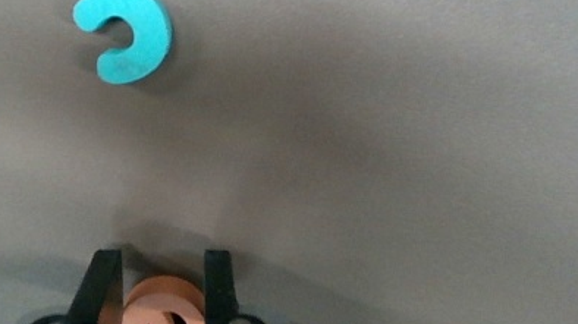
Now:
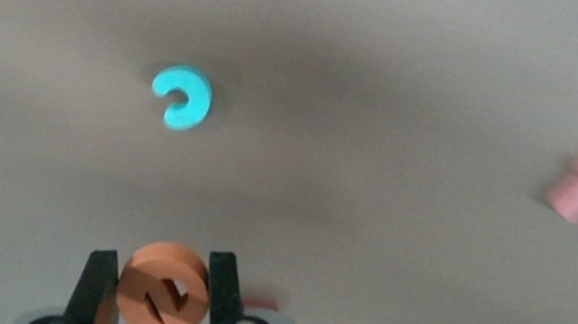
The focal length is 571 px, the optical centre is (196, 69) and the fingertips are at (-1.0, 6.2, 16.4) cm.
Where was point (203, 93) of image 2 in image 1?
[158, 25]
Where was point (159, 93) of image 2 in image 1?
[87, 25]
